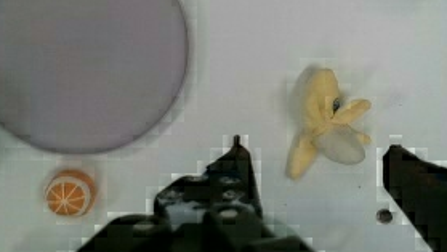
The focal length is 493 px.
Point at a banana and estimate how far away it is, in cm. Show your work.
Pixel: (321, 118)
Endpoints: (296, 122), (359, 129)
Apparent size = √((359 - 296)² + (129 - 122)²) = 63 px
Physical size ≈ 7.3 cm
Distance = focal length · physical size / apparent size = 493 · 7.3 / 63 = 57.1 cm
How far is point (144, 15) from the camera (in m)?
0.550
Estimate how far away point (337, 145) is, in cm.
54.9
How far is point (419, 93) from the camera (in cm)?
56.3
